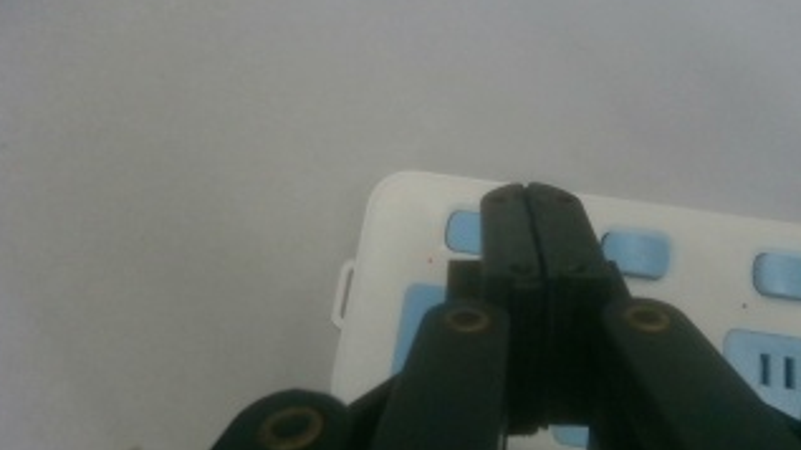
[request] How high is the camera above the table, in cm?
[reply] 17.7
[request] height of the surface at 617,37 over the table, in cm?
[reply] 0.0
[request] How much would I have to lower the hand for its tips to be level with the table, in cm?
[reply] 6.7
